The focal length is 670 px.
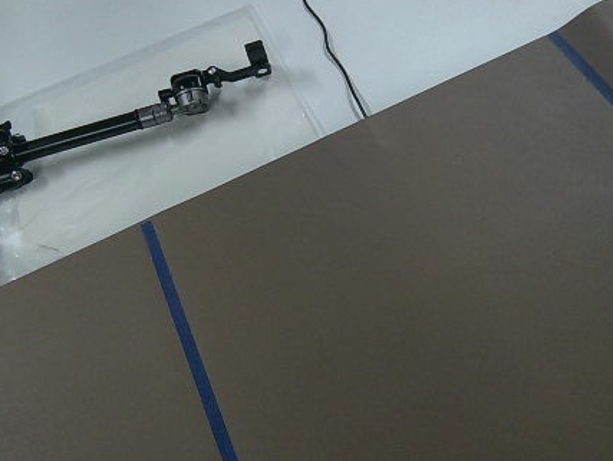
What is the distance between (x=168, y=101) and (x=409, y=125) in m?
0.285

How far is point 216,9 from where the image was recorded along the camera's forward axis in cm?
83.1

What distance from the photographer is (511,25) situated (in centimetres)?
74.7

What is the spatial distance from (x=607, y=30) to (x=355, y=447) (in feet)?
1.391

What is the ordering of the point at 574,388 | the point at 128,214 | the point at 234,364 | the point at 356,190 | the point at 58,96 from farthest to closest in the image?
the point at 58,96
the point at 128,214
the point at 356,190
the point at 234,364
the point at 574,388

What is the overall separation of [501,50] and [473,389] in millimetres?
422

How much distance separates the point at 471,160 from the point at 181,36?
43.4 cm

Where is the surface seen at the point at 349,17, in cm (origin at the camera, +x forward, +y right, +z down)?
(79.0, 5.2, -25.5)

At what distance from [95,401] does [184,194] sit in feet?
0.854

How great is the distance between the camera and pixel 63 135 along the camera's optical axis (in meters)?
0.729

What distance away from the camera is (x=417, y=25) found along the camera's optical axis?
2.524ft

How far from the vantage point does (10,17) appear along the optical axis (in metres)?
0.883

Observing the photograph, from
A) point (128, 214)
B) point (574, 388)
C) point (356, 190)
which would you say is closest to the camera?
point (574, 388)

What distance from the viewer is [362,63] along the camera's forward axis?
0.753m

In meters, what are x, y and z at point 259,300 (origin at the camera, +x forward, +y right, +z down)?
(0.523, -0.037, 0.055)

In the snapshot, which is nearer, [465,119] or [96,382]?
[96,382]

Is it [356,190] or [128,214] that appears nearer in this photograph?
[356,190]

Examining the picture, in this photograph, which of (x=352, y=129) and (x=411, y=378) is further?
(x=352, y=129)

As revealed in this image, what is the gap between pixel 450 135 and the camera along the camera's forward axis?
565 millimetres

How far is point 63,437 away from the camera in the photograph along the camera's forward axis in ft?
1.634

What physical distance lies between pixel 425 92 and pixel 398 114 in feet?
0.109

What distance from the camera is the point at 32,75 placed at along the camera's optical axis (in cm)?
82.5

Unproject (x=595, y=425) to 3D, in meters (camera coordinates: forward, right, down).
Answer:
(0.440, 0.190, 0.129)
